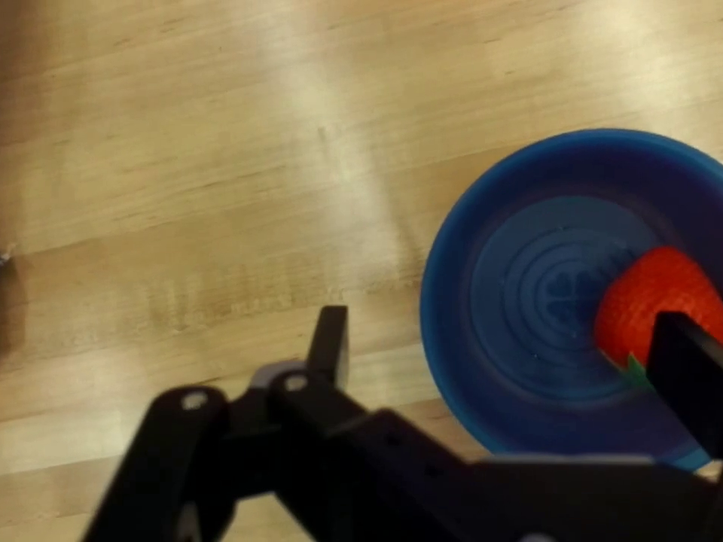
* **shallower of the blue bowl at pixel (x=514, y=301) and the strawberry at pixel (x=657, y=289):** the strawberry
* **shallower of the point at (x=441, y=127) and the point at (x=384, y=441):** the point at (x=384, y=441)
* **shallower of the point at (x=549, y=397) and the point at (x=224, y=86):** the point at (x=549, y=397)
